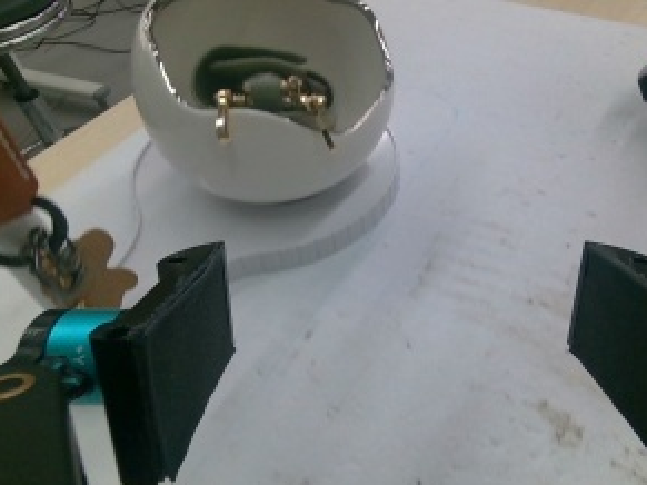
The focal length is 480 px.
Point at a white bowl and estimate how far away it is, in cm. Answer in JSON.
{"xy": [274, 165], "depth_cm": 22.6}
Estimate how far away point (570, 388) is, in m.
0.214
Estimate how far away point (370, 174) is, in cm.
29.2
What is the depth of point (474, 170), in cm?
31.3
